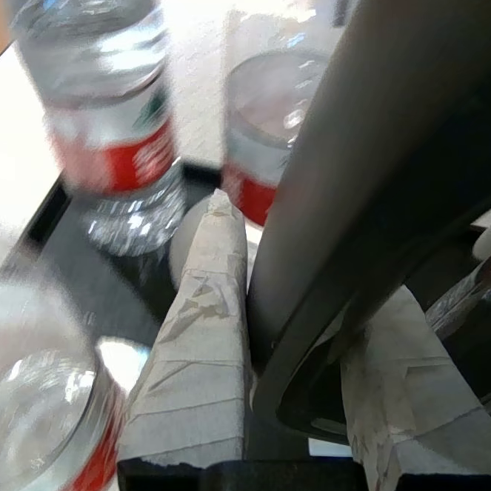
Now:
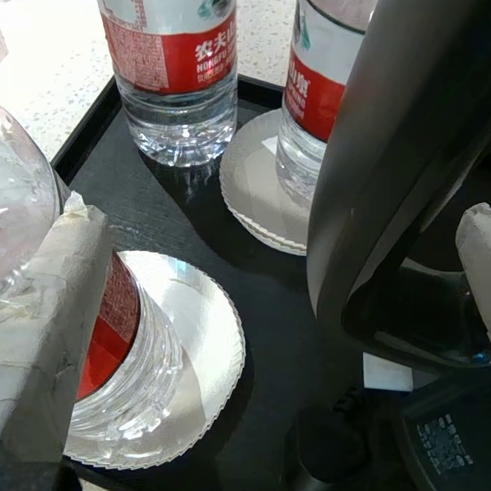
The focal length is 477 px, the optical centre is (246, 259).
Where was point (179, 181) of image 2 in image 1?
[131, 268]
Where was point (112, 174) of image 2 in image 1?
[69, 267]
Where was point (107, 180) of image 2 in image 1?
[65, 273]
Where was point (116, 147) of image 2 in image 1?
[69, 242]
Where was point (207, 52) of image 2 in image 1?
[145, 158]
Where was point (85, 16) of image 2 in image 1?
[35, 110]
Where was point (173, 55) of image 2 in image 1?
[115, 161]
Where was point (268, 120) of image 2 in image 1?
[212, 203]
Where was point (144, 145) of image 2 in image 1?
[95, 236]
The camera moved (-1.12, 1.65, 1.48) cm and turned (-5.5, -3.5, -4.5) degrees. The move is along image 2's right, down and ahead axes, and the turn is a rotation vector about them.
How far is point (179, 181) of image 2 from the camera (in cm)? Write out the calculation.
Same point in image 1: (131, 268)
Lens distortion: small
Without the rotation = (131, 268) rotated by (5.5, 3.5, 4.5) degrees = (162, 214)
Disparity in y = 214 - 181 = 33 px
Pixels from centre = 214 - 259 = -45 px
Depth = (focal length * move down - pixels from centre * move ahead) / disparity = (477 * 1.65 - (-45) * 1.48) / 33 = (787.05 - (-66.6)) / 33 = 853.65 / 33 = 25.9 cm
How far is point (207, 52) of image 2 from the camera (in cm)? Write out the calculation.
Same point in image 1: (145, 158)
Lens distortion: small
Without the rotation = (145, 158) rotated by (5.5, 3.5, 4.5) degrees = (183, 104)
Disparity in y = 104 - 52 = 52 px
Pixels from centre = 104 - 259 = -155 px
Depth = (focal length * move down - pixels from centre * move ahead) / disparity = (477 * 1.65 - (-155) * 1.48) / 52 = (787.05 - (-229.4)) / 52 = 1016.45 / 52 = 19.5 cm
